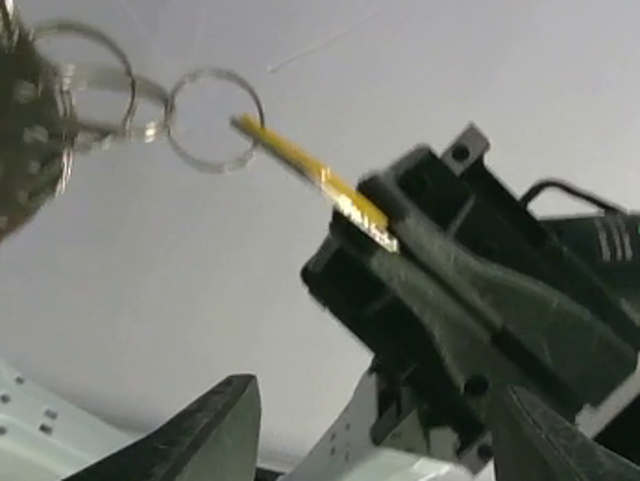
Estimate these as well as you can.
Question: What is the distance between the camera and the spot at pixel <613, 363> in m? Digits only.
Answer: 0.219

Question: Depth of the spot at pixel <557, 206> from the viewer in m? Digits only.
Answer: 0.765

Question: I want to know how far the spot at pixel <369, 54> is from the camera. I need it in m. Digits only.
Answer: 0.676

Question: Under 0.3 metres from the camera, the spot at pixel <139, 256>?
Answer: No

